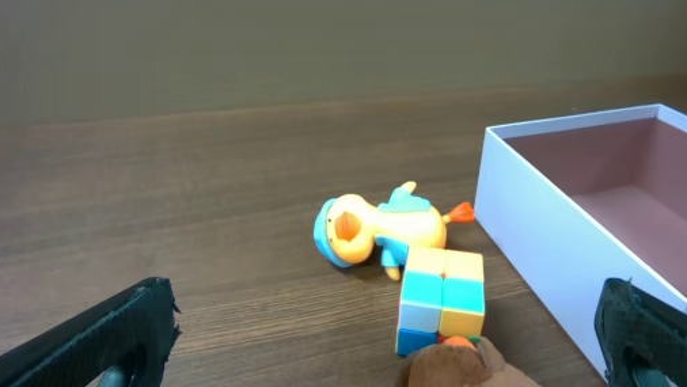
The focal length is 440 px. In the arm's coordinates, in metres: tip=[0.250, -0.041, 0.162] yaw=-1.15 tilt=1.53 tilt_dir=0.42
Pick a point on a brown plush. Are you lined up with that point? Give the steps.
Brown plush: at (446, 365)
Spot straight below the gripper: below the image
Error right in the image ≈ 0.030 m
Error up in the image ≈ 0.064 m
Image right, in the arm's axes = (cos(yaw), sin(yaw)) = (cos(-1.15), sin(-1.15)) = (0.408, -0.913)
Image up, in the arm's axes = (-sin(yaw), cos(yaw)) = (0.913, 0.408)
Move = error right · image right + error up · image up = 0.030 · (0.408, -0.913) + 0.064 · (0.913, 0.408) = (0.071, -0.001) m
Target = tip + move = (0.250, -0.041) + (0.071, -0.001) = (0.321, -0.042) m
Distance to move = √(0.071² + (-0.001)²) = 0.071 m
Lined up (within 0.02 m)? 0.071 ≥ 0.02, so no
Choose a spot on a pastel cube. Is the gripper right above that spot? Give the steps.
Pastel cube: at (463, 264)
Spot straight below the gripper: below the image
Error right in the image ≈ 0.052 m
Error up in the image ≈ 0.145 m
Image right, in the arm's axes = (cos(yaw), sin(yaw)) = (cos(-1.15), sin(-1.15)) = (0.408, -0.913)
Image up, in the arm's axes = (-sin(yaw), cos(yaw)) = (0.913, 0.408)
Move = error right · image right + error up · image up = 0.052 · (0.408, -0.913) + 0.145 · (0.913, 0.408) = (0.154, 0.012) m
Target = tip + move = (0.250, -0.041) + (0.154, 0.012) = (0.404, -0.029) m
Distance to move = √(0.154² + 0.012²) = 0.154 m
Lined up (within 0.02 m)? 0.154 ≥ 0.02, so no
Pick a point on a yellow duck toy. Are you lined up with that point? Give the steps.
Yellow duck toy: at (401, 224)
Spot straight below the gripper: below the image
Error right in the image ≈ 0.012 m
Error up in the image ≈ 0.191 m
Image right, in the arm's axes = (cos(yaw), sin(yaw)) = (cos(-1.15), sin(-1.15)) = (0.408, -0.913)
Image up, in the arm's axes = (-sin(yaw), cos(yaw)) = (0.913, 0.408)
Move = error right · image right + error up · image up = 0.012 · (0.408, -0.913) + 0.191 · (0.913, 0.408) = (0.179, 0.067) m
Target = tip + move = (0.250, -0.041) + (0.179, 0.067) = (0.429, 0.026) m
Distance to move = √(0.179² + 0.067²) = 0.191 m
Lined up (within 0.02 m)? 0.191 ≥ 0.02, so no
